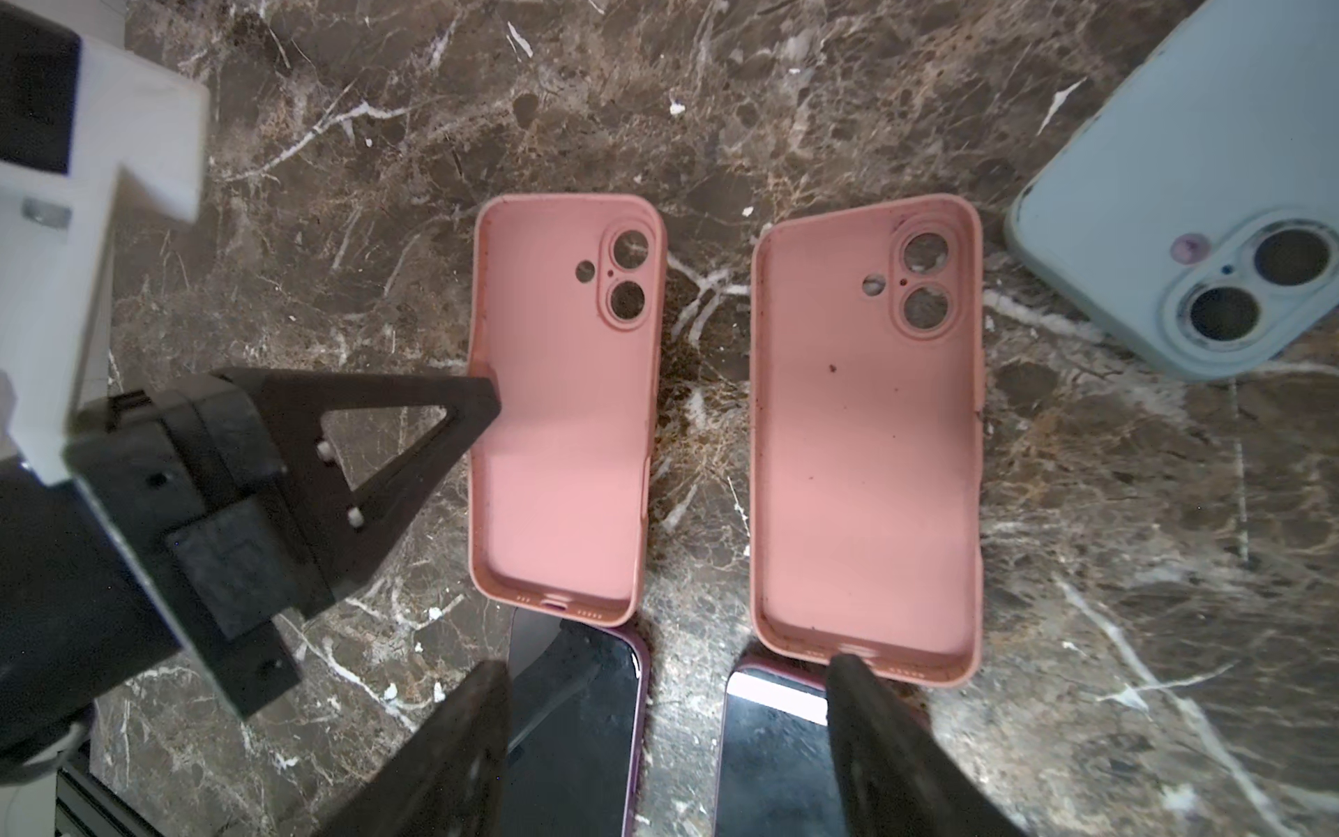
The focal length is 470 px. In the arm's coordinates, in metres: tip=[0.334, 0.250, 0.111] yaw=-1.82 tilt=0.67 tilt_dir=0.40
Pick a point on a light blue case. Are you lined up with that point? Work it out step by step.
Light blue case: at (1183, 201)
Going straight down, the gripper lands at: (772, 566)
Gap right in the picture ≈ 0.118 m
Gap up in the picture ≈ 0.107 m
Picture right, in the arm's axes = (cos(yaw), sin(yaw)) = (cos(-1.82), sin(-1.82)) = (-0.247, -0.969)
Picture up, in the arm's axes = (-sin(yaw), cos(yaw)) = (0.969, -0.247)
Move = gap right × picture right + gap up × picture up = 0.118 × (-0.247, -0.969) + 0.107 × (0.969, -0.247) = (0.075, -0.141) m
New position = tip + move = (0.334, 0.250) + (0.075, -0.141) = (0.409, 0.109) m
Length of the move = √(0.075² + (-0.141)²) = 0.160 m
Lined up (within 0.02 m)? 0.160 ≥ 0.02, so no
